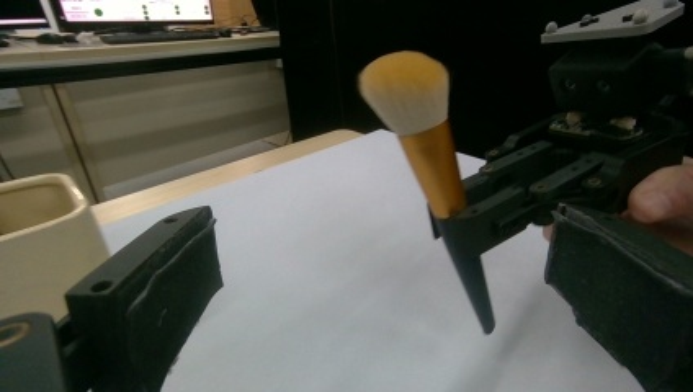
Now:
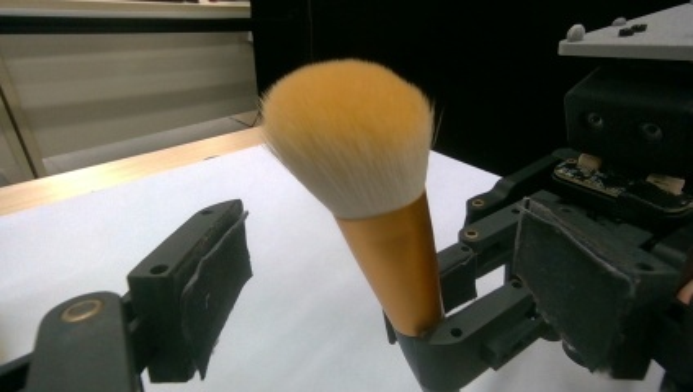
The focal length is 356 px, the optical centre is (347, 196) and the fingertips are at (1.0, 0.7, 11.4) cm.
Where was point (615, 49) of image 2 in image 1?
[577, 35]
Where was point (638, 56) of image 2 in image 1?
[592, 38]
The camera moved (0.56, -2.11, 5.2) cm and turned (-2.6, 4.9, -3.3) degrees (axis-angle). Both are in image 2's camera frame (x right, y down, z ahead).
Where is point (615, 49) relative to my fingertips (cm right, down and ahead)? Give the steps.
In image 1: (577, 35)
Lens distortion: small
With the camera's turn undone = (577, 35) rotated by (2.6, -4.9, 3.3) degrees = (549, 36)
Parallax in x = 549 - 615 = -66 px
Pixels from centre = 549 - 347 = 202 px
Depth = (focal length * move right - pixels from centre * move ahead) / parallax = (356 * 0.56 - 202 * 5.2) / (-66) = (199.36 - 1050.4) / (-66) = -851.04 / (-66) = 12.9 cm
Right of the camera = (x - centre x) * depth / focal length = (615 - 347) * 12.9 / 356 = 9.7 cm
Down from the camera = (y - centre y) * depth / focal length = (49 - 196) * 12.9 / 356 = -5.3 cm
From the fingertips = (right, down, depth) - fingertips = (9.7, -5.3, 12.9) - (1.0, 0.7, 11.4) = (8.7, -6.0, 1.5) cm
Between the fingers? no
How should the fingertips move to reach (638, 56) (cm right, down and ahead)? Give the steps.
In image 1: (592, 38)
Lens distortion: small
With the camera's turn undone = (592, 38) rotated by (2.6, -4.9, 3.3) degrees = (562, 41)
Parallax in x = 562 - 638 = -76 px
Pixels from centre = 562 - 347 = 215 px
Depth = (focal length * move right - pixels from centre * move ahead) / parallax = (356 * 0.56 - 215 * 5.2) / (-76) = (199.36 - 1118) / (-76) = -918.64 / (-76) = 12.1 cm
Right of the camera = (x - centre x) * depth / focal length = (638 - 347) * 12.1 / 356 = 9.9 cm
Down from the camera = (y - centre y) * depth / focal length = (56 - 196) * 12.1 / 356 = -4.8 cm
From the fingertips = (right, down, depth) - fingertips = (9.9, -4.8, 12.1) - (1.0, 0.7, 11.4) = (8.9, -5.5, 0.7) cm
Between the fingers? no
